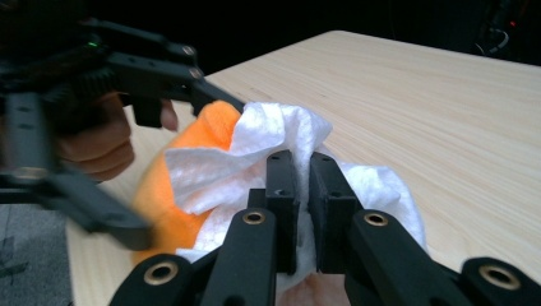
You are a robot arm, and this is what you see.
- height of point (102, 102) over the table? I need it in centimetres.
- Its height is 12.4 cm.
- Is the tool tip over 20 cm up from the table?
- no
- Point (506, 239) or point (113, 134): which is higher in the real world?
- Point (113, 134) is higher.
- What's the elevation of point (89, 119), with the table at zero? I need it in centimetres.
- It's 11.9 cm up.
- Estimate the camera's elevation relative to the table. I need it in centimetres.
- It's 19.0 cm up.
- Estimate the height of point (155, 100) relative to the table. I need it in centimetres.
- It's 12.3 cm up.
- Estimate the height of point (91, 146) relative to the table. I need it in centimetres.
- Its height is 10.5 cm.
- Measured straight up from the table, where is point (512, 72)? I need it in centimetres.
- It's 0.0 cm up.
